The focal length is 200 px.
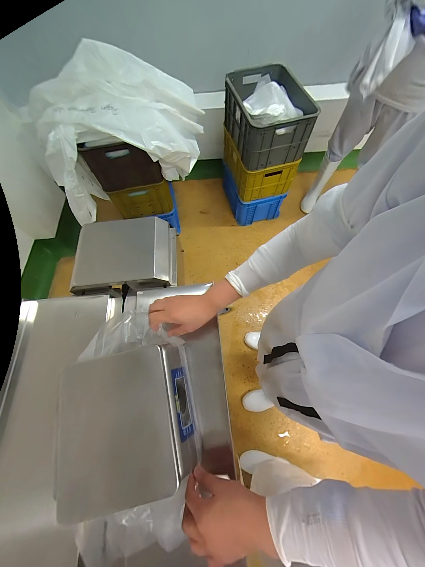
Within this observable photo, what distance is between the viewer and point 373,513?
0.242 metres

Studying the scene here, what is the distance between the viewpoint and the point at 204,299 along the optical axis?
0.405m

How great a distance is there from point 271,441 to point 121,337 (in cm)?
108.0

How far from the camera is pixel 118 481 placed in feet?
1.020

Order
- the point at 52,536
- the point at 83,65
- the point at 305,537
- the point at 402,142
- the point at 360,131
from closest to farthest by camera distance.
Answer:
the point at 402,142, the point at 305,537, the point at 52,536, the point at 83,65, the point at 360,131

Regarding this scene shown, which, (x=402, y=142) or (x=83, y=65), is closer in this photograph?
(x=402, y=142)

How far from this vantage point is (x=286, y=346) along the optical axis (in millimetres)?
405

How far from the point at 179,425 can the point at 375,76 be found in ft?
4.307

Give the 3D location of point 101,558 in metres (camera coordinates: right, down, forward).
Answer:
(-0.187, 0.462, 0.335)

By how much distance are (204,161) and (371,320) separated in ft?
5.833

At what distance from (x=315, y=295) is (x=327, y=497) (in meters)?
0.270

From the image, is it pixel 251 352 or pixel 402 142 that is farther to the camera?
pixel 251 352

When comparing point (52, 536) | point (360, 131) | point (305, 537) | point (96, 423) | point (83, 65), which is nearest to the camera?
point (305, 537)

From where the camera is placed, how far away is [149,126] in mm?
881

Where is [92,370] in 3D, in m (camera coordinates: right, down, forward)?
(-0.216, 0.156, 0.359)

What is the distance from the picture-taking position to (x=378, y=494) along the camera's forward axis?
26.0 centimetres

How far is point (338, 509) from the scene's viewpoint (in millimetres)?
253

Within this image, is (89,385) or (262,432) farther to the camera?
(262,432)

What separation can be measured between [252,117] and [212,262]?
859 mm

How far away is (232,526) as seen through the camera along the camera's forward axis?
28.1 centimetres

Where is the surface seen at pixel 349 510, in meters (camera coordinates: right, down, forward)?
(0.171, 0.284, 0.249)

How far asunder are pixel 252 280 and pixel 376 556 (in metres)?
0.360

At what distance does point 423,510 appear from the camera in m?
0.229
